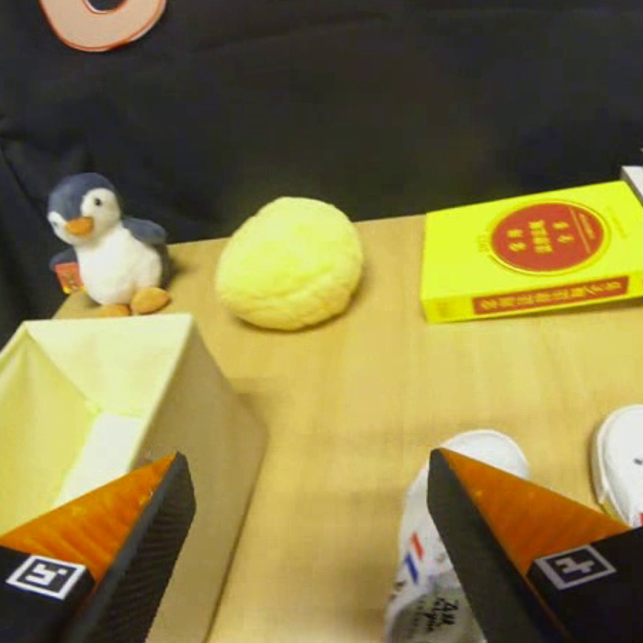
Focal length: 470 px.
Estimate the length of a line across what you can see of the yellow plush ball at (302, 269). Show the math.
True size ~ 14.8 cm
Endpoints: (234, 235), (352, 295)
Size in the image = sqrt((352 - 234)**2 + (295 - 235)**2) = 132 px
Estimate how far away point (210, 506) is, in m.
0.29
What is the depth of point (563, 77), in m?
0.54
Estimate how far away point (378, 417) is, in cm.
40.2
